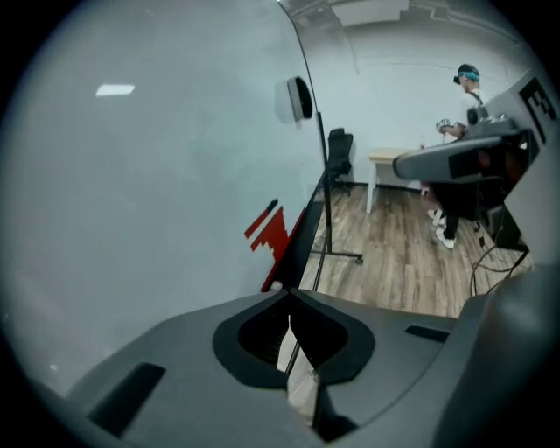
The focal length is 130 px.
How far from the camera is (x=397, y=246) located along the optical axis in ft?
3.593

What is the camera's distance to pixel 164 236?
0.244 feet

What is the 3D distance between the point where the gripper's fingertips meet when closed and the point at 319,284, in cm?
106.8

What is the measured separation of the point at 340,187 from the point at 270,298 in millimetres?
2555

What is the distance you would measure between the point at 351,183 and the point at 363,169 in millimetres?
361

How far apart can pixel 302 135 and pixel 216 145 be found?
31.2cm

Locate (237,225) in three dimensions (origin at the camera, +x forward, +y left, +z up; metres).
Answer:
(0.143, 0.052, -0.002)

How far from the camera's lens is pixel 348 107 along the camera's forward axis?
5.166 ft

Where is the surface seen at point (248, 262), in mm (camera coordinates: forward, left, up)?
(161, 46, -49)

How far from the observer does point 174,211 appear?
8.1cm

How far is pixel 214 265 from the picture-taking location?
0.115 meters

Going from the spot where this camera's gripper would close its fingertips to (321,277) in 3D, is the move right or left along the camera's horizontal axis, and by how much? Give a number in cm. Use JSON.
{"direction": "right", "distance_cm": 31.4}

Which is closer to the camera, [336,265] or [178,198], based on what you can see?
[178,198]

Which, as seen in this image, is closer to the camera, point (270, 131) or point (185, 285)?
point (185, 285)

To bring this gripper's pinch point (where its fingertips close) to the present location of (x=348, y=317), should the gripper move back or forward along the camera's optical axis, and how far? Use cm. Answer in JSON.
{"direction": "back", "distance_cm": 5.0}

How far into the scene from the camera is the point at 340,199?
203.4 centimetres

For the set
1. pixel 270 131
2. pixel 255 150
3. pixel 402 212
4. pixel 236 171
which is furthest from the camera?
pixel 402 212

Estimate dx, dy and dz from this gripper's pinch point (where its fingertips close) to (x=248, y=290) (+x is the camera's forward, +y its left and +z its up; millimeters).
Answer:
(50, 56, -35)

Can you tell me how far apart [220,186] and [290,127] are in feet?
0.794

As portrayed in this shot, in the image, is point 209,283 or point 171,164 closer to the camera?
point 171,164

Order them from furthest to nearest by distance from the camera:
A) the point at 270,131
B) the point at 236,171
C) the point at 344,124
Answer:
1. the point at 344,124
2. the point at 270,131
3. the point at 236,171

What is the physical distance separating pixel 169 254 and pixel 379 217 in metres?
1.932

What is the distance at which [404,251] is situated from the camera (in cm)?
102.1

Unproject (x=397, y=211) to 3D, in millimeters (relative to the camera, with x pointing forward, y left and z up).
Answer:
(1491, -1558, 165)

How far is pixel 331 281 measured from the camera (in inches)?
40.50

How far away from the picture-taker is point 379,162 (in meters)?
1.196

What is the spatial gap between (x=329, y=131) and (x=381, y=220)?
1715 millimetres
